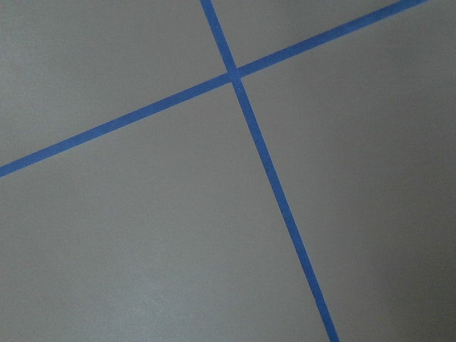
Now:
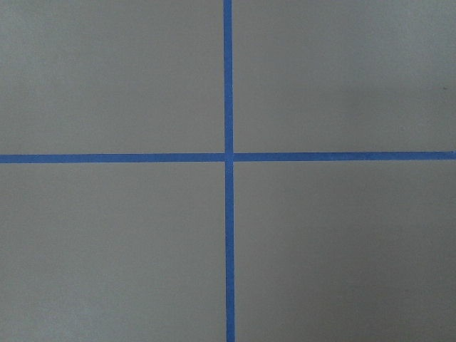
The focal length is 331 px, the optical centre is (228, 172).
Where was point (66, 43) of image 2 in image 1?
[8, 19]
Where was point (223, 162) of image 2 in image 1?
[230, 83]
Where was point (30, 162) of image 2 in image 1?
[32, 162]
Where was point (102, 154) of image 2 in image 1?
[99, 125]
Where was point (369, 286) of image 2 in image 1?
[436, 156]
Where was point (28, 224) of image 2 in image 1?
[59, 224]
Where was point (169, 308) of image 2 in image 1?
[232, 254]
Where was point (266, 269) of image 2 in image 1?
[318, 180]
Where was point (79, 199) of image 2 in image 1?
[97, 181]
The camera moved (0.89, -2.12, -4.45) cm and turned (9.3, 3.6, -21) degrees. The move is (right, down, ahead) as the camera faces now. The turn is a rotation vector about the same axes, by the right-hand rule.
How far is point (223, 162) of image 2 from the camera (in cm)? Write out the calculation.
Same point in image 1: (230, 83)
Lens distortion: small
With the camera's turn undone = (230, 83) rotated by (-9.3, -3.6, 21) degrees = (231, 140)
Parallax in y = 140 - 162 = -22 px
Pixels from centre = 140 - 172 = -32 px
Depth = (focal length · move down - pixels from centre · move ahead) / parallax = (331 · (-2.12) - (-32) · (-4.45)) / (-22) = (-701.72 - 142.4) / (-22) = -844.12 / (-22) = 38.4 cm
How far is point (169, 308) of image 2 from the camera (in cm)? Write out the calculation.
Same point in image 1: (232, 254)
Lens distortion: small
With the camera's turn undone = (232, 254) rotated by (-9.3, -3.6, 21) degrees = (170, 305)
Parallax in y = 305 - 308 = -3 px, too small to triangulate
Depth by eye ≈ 38.5 cm
